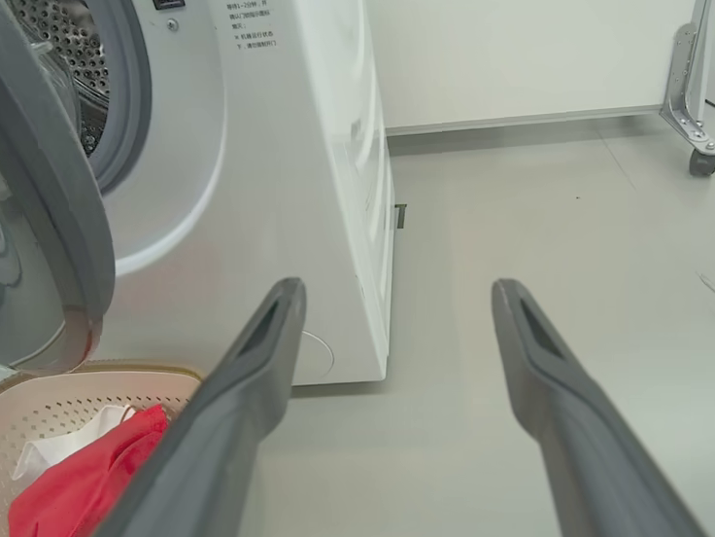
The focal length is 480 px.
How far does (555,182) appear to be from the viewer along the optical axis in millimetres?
869

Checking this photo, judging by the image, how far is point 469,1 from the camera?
0.794 metres

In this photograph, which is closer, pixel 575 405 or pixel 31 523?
pixel 575 405

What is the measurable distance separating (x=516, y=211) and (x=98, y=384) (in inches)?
26.19

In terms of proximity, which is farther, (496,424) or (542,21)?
(542,21)

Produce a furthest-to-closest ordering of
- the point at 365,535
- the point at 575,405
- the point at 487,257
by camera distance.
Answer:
the point at 487,257
the point at 365,535
the point at 575,405

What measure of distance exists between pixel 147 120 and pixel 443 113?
27.36 inches

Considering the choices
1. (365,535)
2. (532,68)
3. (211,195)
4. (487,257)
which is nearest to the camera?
(211,195)

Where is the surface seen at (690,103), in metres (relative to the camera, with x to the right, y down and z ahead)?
(0.635, -0.315, 0.866)

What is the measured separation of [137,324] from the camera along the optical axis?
0.510 m

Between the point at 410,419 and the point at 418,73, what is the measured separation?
0.650 meters

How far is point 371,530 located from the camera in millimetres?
460

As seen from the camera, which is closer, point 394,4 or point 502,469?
point 502,469

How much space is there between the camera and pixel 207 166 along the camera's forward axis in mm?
393

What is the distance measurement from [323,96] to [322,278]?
17.3cm

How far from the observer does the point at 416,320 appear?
0.662 metres

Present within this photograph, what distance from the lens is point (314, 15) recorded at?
32.1 centimetres

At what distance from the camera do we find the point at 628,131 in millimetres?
975

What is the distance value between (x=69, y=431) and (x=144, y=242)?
0.255 meters

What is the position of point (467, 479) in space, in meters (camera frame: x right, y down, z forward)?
(0.110, 0.211, 0.484)

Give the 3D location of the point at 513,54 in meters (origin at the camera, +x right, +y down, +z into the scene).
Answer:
(0.285, -0.394, 0.851)

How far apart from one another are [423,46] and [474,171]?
0.847 ft

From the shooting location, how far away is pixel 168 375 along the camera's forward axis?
48.0 cm
